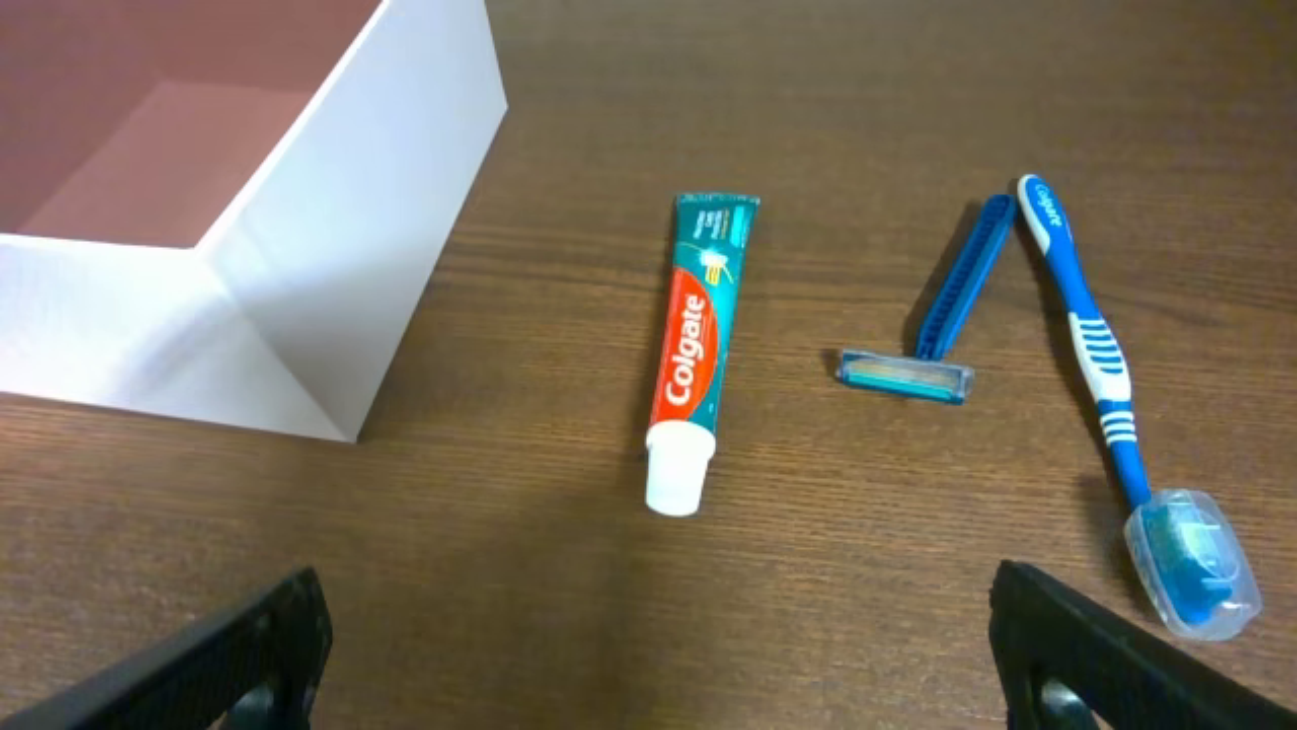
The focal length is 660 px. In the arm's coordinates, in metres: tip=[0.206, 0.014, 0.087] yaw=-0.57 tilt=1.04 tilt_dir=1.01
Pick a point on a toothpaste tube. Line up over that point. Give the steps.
Toothpaste tube: at (714, 213)
Spot straight below the gripper: (650, 704)
Gap right in the picture ≈ 0.025 m
Gap up in the picture ≈ 0.172 m
Picture right, in the arm's axes = (cos(yaw), sin(yaw)) = (cos(-0.57), sin(-0.57)) = (0.842, -0.540)
Picture up, in the arm's axes = (-sin(yaw), cos(yaw)) = (0.540, 0.842)
Move = gap right · picture right + gap up · picture up = 0.025 · (0.842, -0.540) + 0.172 · (0.540, 0.842) = (0.114, 0.131) m
Goal = tip + move = (0.206, 0.014) + (0.114, 0.131) = (0.320, 0.145) m
Distance to move = √(0.114² + 0.131²) = 0.174 m
Lined up before moving (within 0.02 m)? 0.174 ≥ 0.02, so no
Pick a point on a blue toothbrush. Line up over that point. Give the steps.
Blue toothbrush: at (1186, 550)
Spot straight below the gripper: (650, 704)
Gap right in the picture ≈ 0.143 m
Gap up in the picture ≈ 0.035 m
Picture right, in the arm's axes = (cos(yaw), sin(yaw)) = (cos(-0.57), sin(-0.57)) = (0.842, -0.540)
Picture up, in the arm's axes = (-sin(yaw), cos(yaw)) = (0.540, 0.842)
Move = gap right · picture right + gap up · picture up = 0.143 · (0.842, -0.540) + 0.035 · (0.540, 0.842) = (0.139, -0.048) m
Goal = tip + move = (0.206, 0.014) + (0.139, -0.048) = (0.345, -0.034) m
Distance to move = √(0.139² + (-0.048)²) = 0.147 m
Lined up before moving (within 0.02 m)? 0.147 ≥ 0.02, so no
